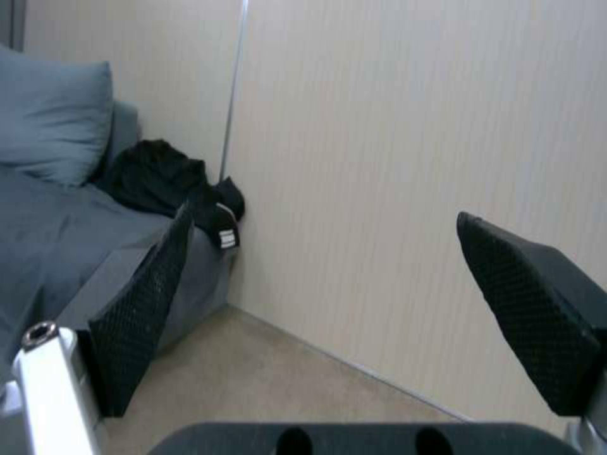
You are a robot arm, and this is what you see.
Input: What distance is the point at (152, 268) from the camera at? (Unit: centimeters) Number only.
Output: 9.4
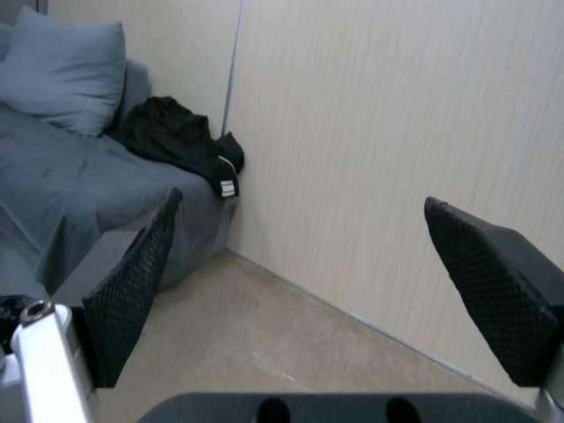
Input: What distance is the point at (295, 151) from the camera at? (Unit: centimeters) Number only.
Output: 116.4
